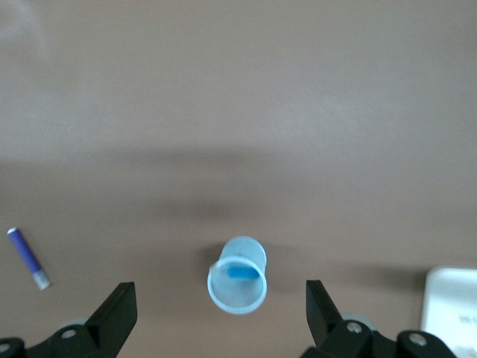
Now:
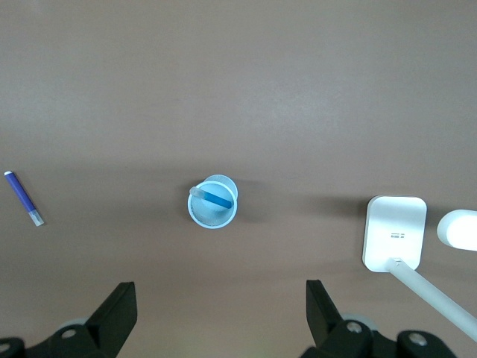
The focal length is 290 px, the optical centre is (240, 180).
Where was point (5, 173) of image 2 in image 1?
[9, 230]
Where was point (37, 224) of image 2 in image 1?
[42, 286]
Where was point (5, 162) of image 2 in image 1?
[9, 217]
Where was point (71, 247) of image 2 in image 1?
[78, 312]
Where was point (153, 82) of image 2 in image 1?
[168, 131]
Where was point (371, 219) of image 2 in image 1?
[433, 297]
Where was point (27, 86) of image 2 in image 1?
[32, 137]
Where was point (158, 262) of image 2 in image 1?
[173, 333]
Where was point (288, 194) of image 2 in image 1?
[327, 262]
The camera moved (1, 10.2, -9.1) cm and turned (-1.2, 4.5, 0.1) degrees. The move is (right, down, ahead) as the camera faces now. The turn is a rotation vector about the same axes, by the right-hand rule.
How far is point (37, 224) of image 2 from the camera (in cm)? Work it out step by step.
Same point in image 1: (42, 286)
Lens distortion: small
Without the rotation = (42, 286) rotated by (1.2, -4.5, -0.1) degrees = (9, 286)
Shift in y = 286 - 224 = 62 px
Pixels from centre = 286 - 180 = 106 px
Depth = (focal length * move down - pixels from centre * move ahead) / shift = (290 * 10.2 - 106 * (-9.1)) / 62 = (2958 - (-964.6)) / 62 = 3922.6 / 62 = 63.3 cm
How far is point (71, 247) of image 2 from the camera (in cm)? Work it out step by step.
Same point in image 1: (78, 312)
Lens distortion: small
Without the rotation = (78, 312) rotated by (1.2, -4.5, -0.1) degrees = (49, 311)
Shift in y = 311 - 247 = 64 px
Pixels from centre = 311 - 180 = 131 px
Depth = (focal length * move down - pixels from centre * move ahead) / shift = (290 * 10.2 - 131 * (-9.1)) / 64 = (2958 - (-1192.1)) / 64 = 4150.1 / 64 = 64.8 cm
